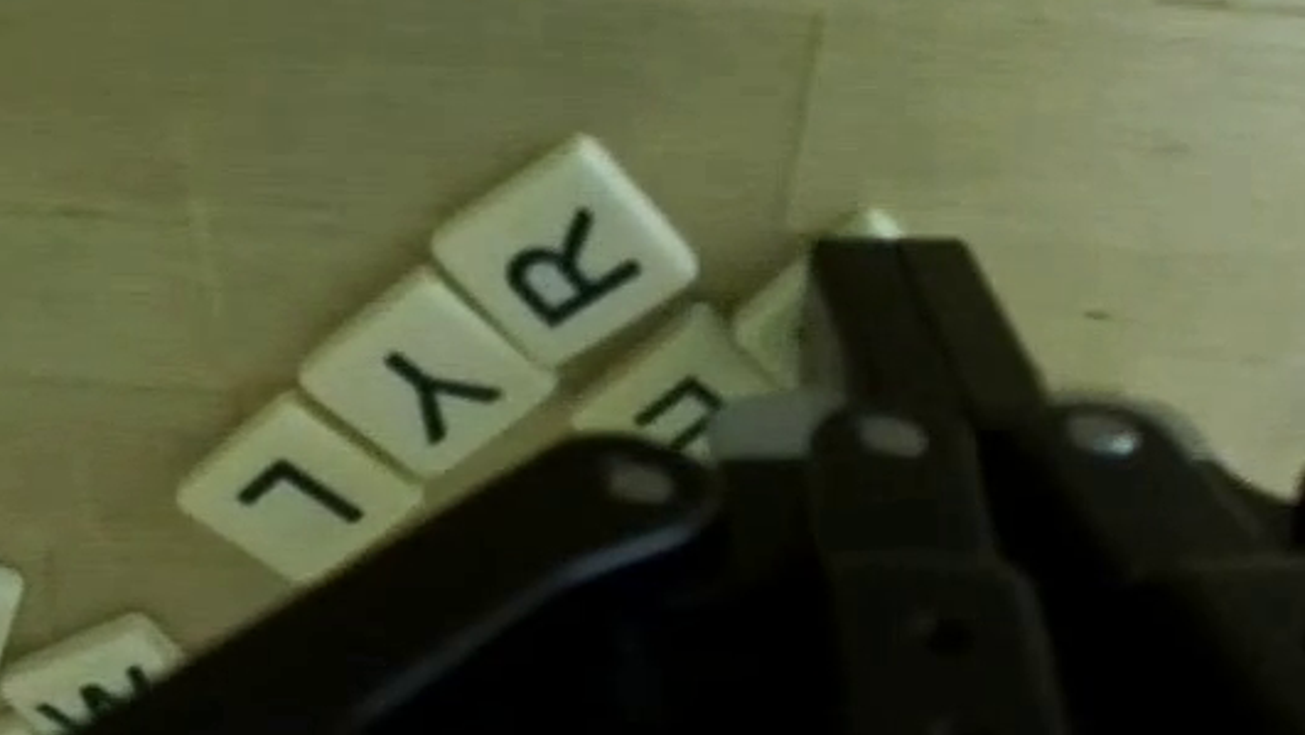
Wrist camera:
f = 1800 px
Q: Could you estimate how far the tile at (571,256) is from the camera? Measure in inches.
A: approximately 6.6 in
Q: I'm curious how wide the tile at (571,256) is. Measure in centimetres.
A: approximately 1.9 cm
